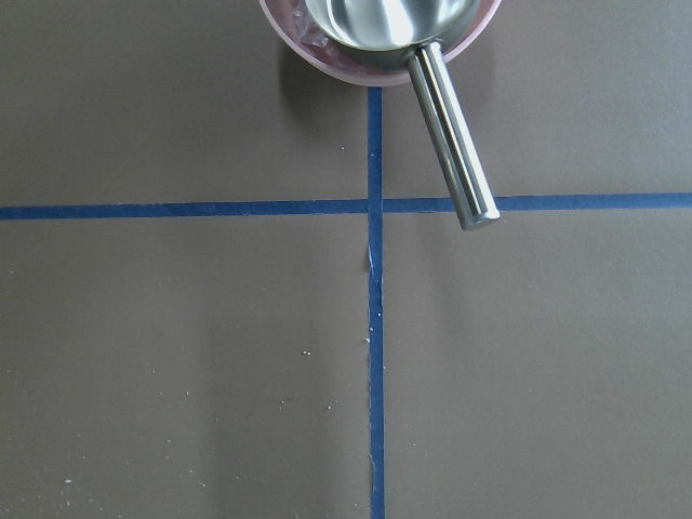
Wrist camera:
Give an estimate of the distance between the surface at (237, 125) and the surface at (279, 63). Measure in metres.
0.054

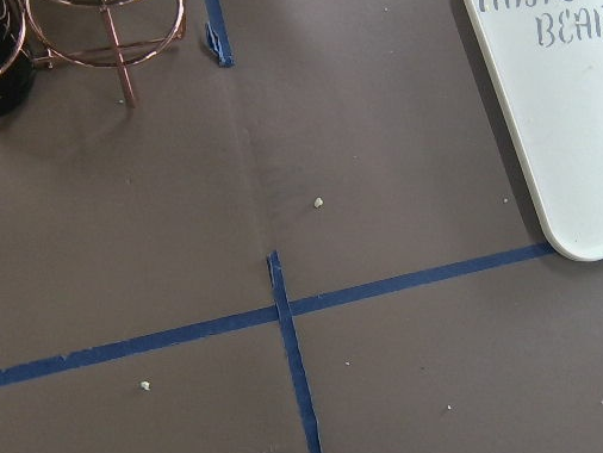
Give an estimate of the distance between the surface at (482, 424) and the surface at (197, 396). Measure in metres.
0.193

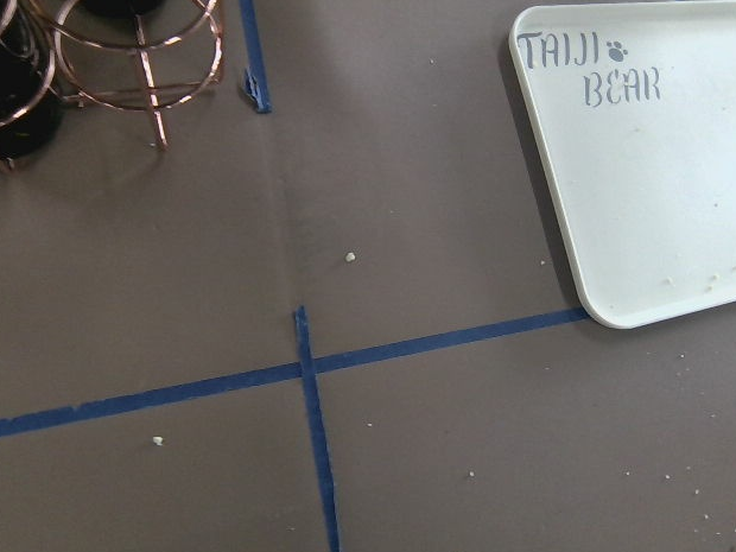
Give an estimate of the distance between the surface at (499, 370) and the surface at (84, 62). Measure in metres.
0.341

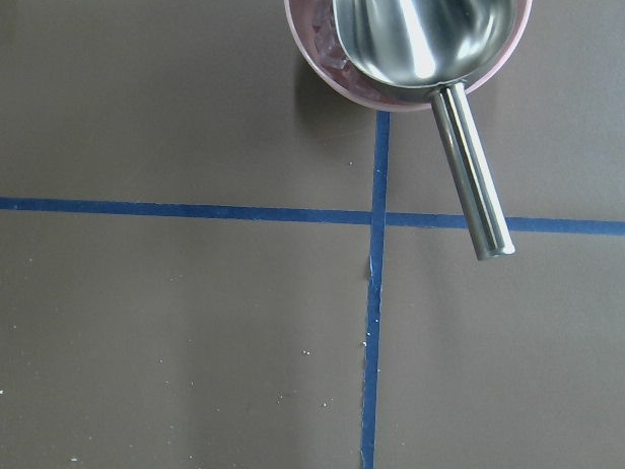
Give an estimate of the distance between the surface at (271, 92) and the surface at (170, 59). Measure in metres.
0.084

